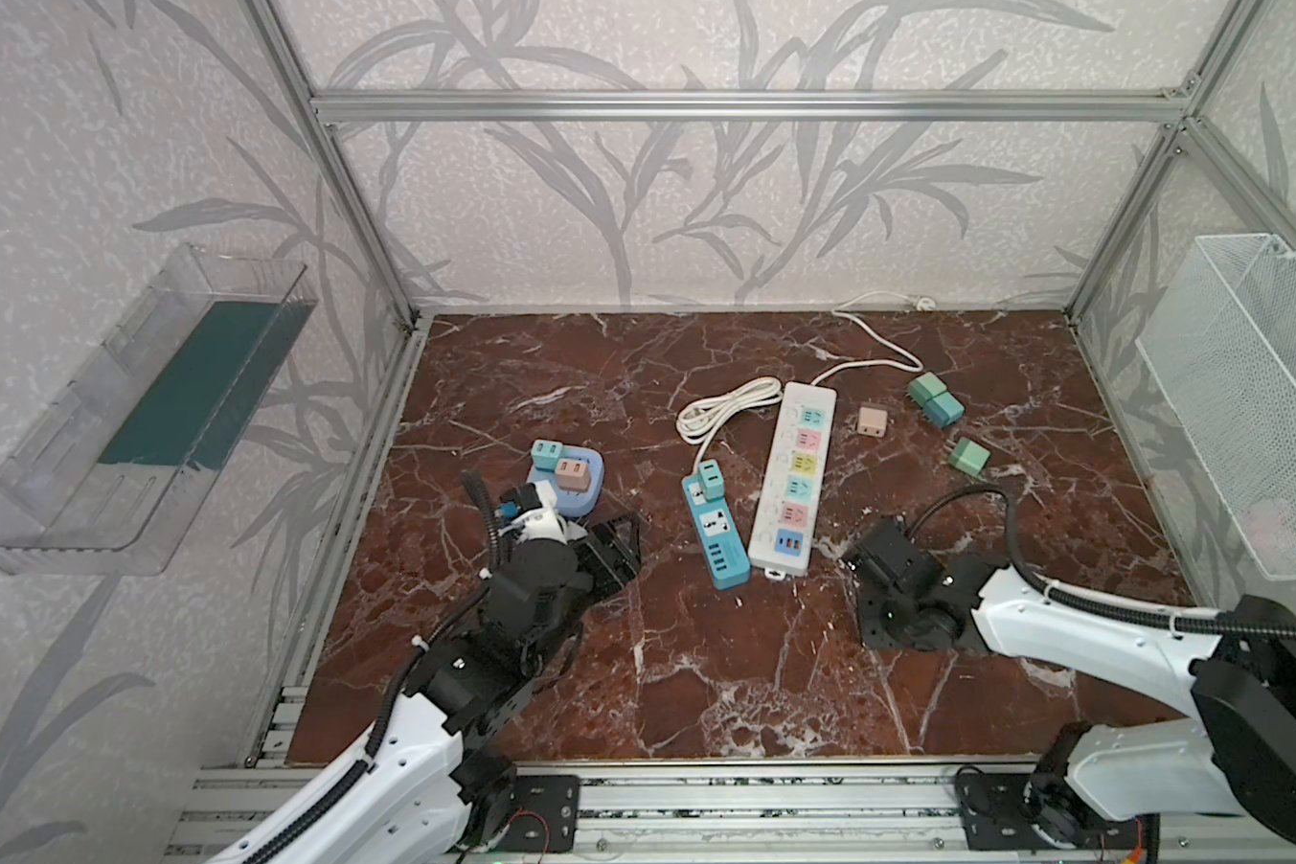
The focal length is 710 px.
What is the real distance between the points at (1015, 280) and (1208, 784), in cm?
89.9
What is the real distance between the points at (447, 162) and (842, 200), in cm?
61.1
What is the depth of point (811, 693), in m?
0.841
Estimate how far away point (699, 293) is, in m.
1.271
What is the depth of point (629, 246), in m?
1.189
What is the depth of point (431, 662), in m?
0.586
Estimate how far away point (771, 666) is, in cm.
86.3
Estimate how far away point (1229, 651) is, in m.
0.472
